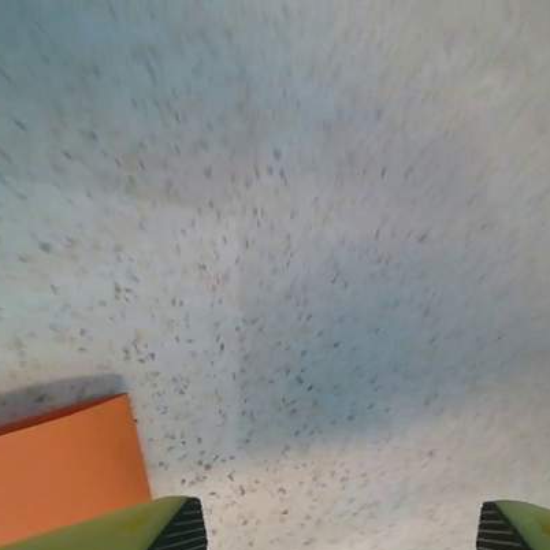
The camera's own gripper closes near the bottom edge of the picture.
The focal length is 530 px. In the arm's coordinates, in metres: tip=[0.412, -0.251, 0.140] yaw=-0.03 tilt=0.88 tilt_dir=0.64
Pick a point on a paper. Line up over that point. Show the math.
Paper: at (7, 479)
Going straight down, the gripper lands at: (91, 429)
Gap right in the picture ≈ -0.026 m
Gap up in the picture ≈ -0.013 m
Picture right, in the arm's axes = (cos(yaw), sin(yaw)) = (cos(-0.03), sin(-0.03)) = (1.000, -0.030)
Picture up, in the arm's axes = (-sin(yaw), cos(yaw)) = (0.030, 1.000)
Move = gap right · picture right + gap up · picture up = -0.026 · (1.000, -0.030) + (-0.013) · (0.030, 1.000) = (-0.026, -0.012) m
Target = tip + move = (0.412, -0.251) + (-0.026, -0.012) = (0.386, -0.263) m
Length of the move = √((-0.026)² + (-0.012)²) = 0.029 m
Lined up already (within 0.02 m)? 0.029 ≥ 0.02, so no
